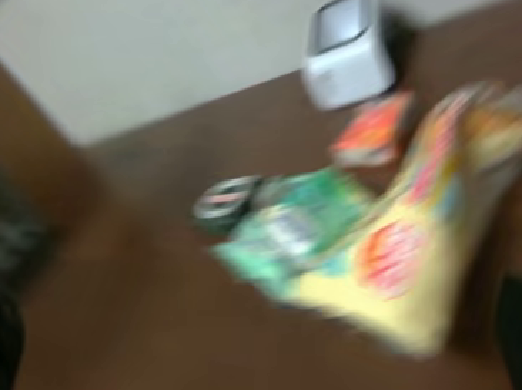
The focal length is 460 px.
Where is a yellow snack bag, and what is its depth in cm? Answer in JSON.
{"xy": [385, 282], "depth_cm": 23.1}
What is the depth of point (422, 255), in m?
0.226
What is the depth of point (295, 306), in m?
0.337
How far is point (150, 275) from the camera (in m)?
0.488
